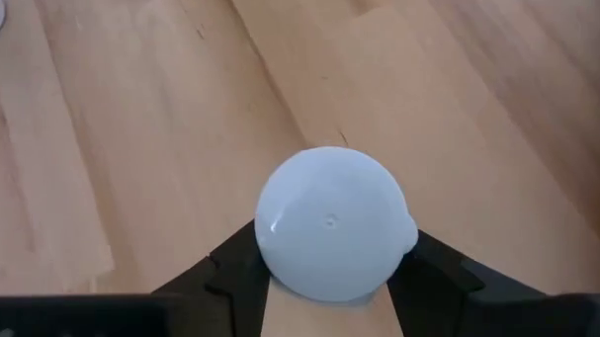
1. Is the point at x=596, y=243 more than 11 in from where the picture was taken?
no
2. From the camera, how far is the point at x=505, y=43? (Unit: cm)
19.6 cm
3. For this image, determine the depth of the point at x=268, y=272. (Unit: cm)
9.3 cm
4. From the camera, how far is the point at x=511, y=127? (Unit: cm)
18.3 cm
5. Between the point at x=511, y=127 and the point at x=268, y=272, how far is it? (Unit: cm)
16.8 cm
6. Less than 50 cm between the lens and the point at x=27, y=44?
yes
